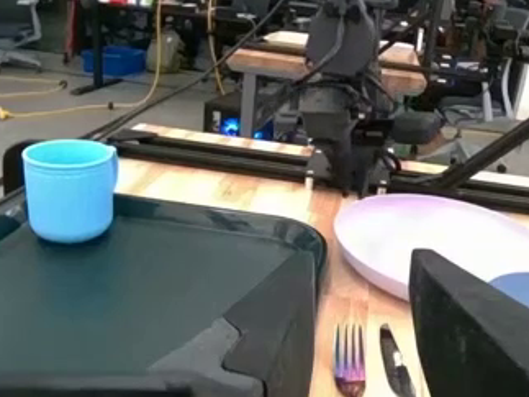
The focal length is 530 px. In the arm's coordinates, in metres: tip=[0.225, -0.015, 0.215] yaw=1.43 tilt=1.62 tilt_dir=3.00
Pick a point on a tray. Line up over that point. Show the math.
Tray: at (87, 291)
Spot straight below the gripper: below the picture
Error right in the picture ≈ -0.192 m
Error up in the picture ≈ 0.331 m
Picture right, in the arm's axes = (cos(yaw), sin(yaw)) = (cos(1.43), sin(1.43)) = (0.140, 0.990)
Picture up, in the arm's axes = (-sin(yaw), cos(yaw)) = (-0.990, 0.140)
Move = error right × picture right + error up × picture up = -0.192 × (0.140, 0.990) + 0.331 × (-0.990, 0.140) = (-0.355, -0.144) m
Target = tip + move = (0.225, -0.015) + (-0.355, -0.144) = (-0.130, -0.159) m
Distance to move = √((-0.355)² + (-0.144)²) = 0.383 m
Lined up already (within 0.02 m)? 0.383 ≥ 0.02, so no
